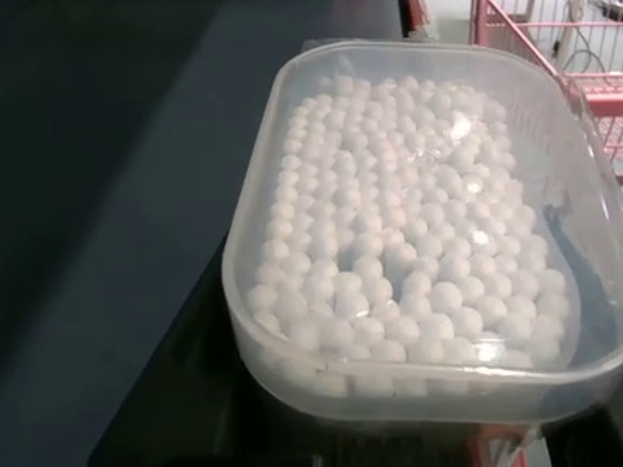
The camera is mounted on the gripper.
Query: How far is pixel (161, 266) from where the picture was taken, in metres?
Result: 0.190 metres
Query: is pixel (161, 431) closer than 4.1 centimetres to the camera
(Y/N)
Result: N
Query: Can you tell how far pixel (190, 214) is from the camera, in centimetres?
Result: 21.0 centimetres
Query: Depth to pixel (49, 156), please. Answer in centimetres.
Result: 24.4 centimetres
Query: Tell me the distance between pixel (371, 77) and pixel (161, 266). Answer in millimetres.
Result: 102 millimetres
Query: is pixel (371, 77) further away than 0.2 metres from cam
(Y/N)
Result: N
